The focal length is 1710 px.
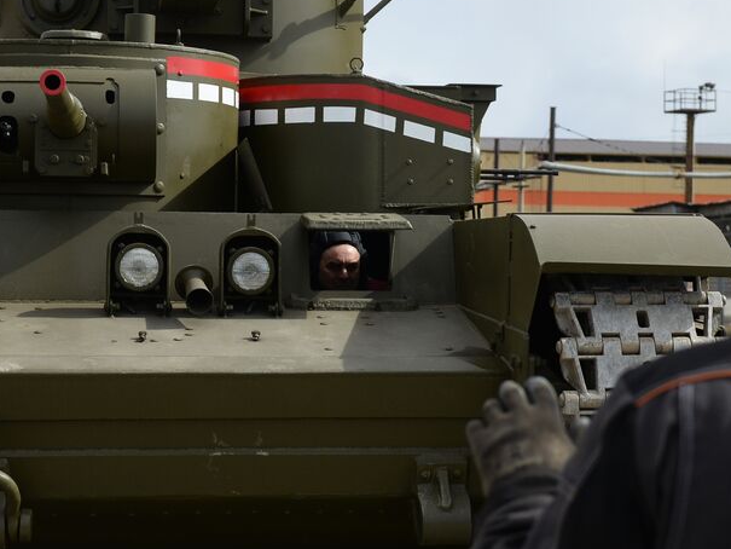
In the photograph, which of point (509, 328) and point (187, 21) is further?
point (187, 21)

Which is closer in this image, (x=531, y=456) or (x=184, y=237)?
(x=531, y=456)

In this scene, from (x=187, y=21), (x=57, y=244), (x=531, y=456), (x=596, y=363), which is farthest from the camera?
(x=187, y=21)

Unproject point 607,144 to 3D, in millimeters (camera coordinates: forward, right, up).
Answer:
(56187, 7953, 4277)

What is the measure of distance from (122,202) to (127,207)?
0.08ft

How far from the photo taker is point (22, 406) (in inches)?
213

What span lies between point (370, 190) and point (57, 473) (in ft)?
7.57

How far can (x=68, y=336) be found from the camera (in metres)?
5.82

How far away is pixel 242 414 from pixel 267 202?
6.27 ft

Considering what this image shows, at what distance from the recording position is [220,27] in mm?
8028

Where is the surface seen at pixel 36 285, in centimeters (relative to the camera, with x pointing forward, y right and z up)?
(633, -119, -4)

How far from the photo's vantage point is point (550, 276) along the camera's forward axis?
558cm

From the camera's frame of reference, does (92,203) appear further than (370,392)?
Yes

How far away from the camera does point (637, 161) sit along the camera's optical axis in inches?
2145

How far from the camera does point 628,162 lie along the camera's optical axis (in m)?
54.6

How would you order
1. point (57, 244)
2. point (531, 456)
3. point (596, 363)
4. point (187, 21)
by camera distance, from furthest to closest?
point (187, 21)
point (57, 244)
point (596, 363)
point (531, 456)

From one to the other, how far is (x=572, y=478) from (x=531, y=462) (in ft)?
0.72

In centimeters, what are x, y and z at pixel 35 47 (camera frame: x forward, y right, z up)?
(667, -126, 86)

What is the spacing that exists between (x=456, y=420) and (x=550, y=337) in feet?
1.41

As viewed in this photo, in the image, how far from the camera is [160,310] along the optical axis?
20.1 ft

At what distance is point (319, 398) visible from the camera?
5.50 metres

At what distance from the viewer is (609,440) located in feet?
5.92

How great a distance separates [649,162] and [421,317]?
47967 millimetres
